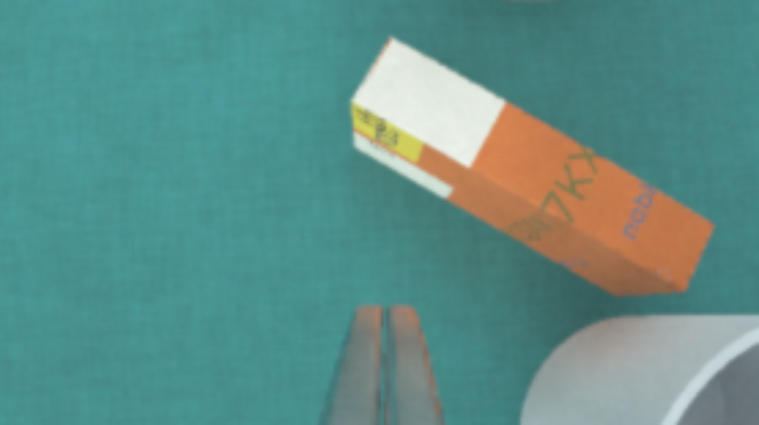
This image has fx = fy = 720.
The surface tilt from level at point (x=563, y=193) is 0 degrees.
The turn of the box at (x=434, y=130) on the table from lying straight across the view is 30 degrees.
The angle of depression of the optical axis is 83 degrees.
